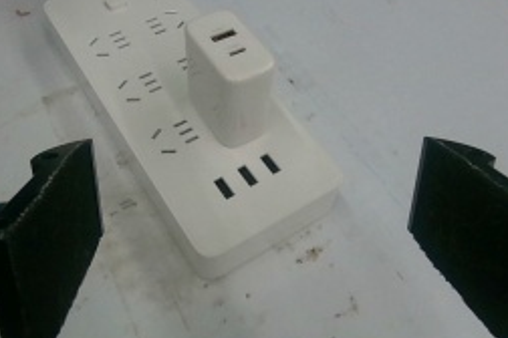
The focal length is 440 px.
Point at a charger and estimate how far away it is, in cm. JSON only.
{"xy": [232, 81], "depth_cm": 19.2}
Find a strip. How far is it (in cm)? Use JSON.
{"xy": [148, 41], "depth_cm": 27.0}
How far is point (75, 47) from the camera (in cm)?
26.7
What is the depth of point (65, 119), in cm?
27.5
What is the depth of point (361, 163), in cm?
26.2
